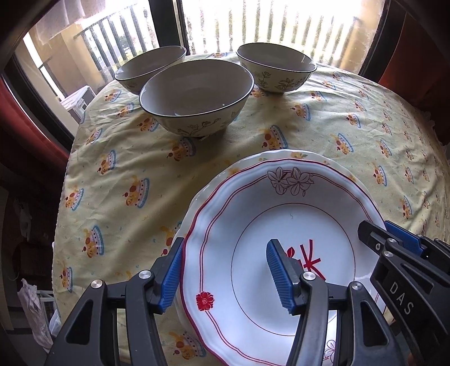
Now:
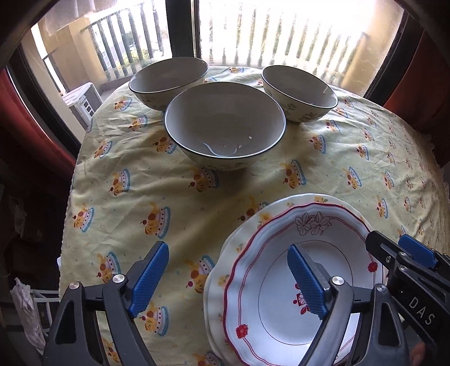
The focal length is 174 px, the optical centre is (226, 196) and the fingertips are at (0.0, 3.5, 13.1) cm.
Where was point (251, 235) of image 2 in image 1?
[215, 188]
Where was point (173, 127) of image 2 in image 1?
[149, 101]
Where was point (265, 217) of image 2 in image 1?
[234, 172]
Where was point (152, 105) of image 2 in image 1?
[135, 91]
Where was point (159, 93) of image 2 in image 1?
[140, 78]
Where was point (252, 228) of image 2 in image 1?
[220, 183]
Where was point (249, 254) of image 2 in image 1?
[213, 203]
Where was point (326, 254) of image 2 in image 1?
[314, 218]
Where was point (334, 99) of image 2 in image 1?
[312, 66]
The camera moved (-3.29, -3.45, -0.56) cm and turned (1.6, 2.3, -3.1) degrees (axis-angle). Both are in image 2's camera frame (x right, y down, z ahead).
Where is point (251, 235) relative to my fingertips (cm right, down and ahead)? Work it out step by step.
Match in image 1: (215, 188)
Lens distortion: small
Without the rotation = (215, 188) rotated by (-1.6, -2.3, 3.1) degrees = (208, 192)
Parallax in x = 208 - 251 = -43 px
Pixels from centre = 208 - 226 = -18 px
Depth = (focal length * move right - pixels from centre * move ahead) / parallax = (174 * (-3.29) - (-18) * (-0.56)) / (-43) = (-572.46 - 10.08) / (-43) = -582.54 / (-43) = 13.5 cm
Right of the camera = (x - centre x) * depth / focal length = (251 - 226) * 13.5 / 174 = 1.9 cm
Down from the camera = (y - centre y) * depth / focal length = (235 - 196) * 13.5 / 174 = 3.0 cm
From the fingertips = (right, down, depth) - fingertips = (1.9, 3.0, 13.5) - (0.0, 3.5, 13.1) = (1.9, -0.5, 0.4) cm
Between the fingers? maybe
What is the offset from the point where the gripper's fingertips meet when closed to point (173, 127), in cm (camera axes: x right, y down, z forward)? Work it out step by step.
Match in image 1: (149, 101)
Lens distortion: too large to triangulate
Depth by eye: about 16.0 cm
Right of the camera: about -5.4 cm
Down from the camera: about -7.0 cm
From the fingertips = (right, down, depth) - fingertips = (-5.4, -7.0, 16.0) - (0.0, 3.5, 13.1) = (-5.4, -10.5, 2.9) cm
Between the fingers? no
